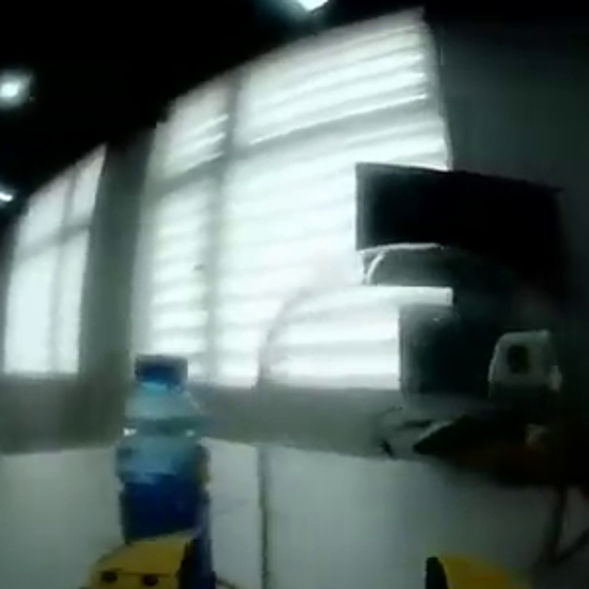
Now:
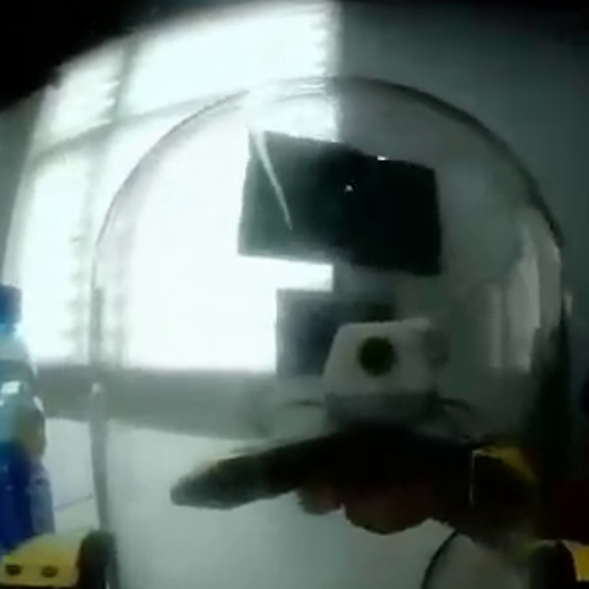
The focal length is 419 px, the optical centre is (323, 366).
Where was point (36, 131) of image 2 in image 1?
[151, 166]
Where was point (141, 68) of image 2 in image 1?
[247, 102]
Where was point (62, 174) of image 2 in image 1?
[180, 207]
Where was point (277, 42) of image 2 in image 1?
[375, 69]
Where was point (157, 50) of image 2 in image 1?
[260, 84]
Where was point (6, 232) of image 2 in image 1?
[131, 261]
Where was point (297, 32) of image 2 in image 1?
[394, 56]
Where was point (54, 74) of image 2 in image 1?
[163, 112]
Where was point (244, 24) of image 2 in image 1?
[340, 53]
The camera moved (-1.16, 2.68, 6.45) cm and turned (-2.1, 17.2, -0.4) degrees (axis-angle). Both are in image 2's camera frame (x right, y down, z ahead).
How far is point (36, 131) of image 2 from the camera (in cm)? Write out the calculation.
Match in image 1: (151, 166)
Lens distortion: too large to triangulate
Estimated depth: about 173.9 cm
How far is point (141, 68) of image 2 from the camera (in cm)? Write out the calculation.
Match in image 1: (247, 102)
Lens distortion: too large to triangulate
Estimated depth: about 162.5 cm
